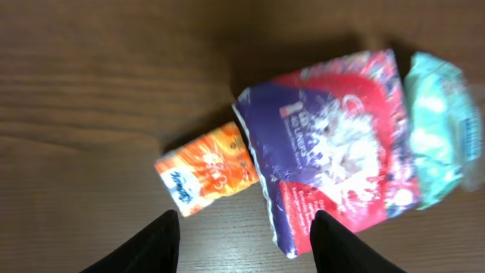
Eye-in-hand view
camera frame (x right, y down, z forward): where is the small orange packet relative to the fingertip point, in cm?
-2.9, -0.7, 10.2
Compute the offset of the glossy red-and-purple printed pack from the fingertips (where they meet when closed) in the camera frame, x right, y down, z forward, in cm.
5.5, -4.7, 7.5
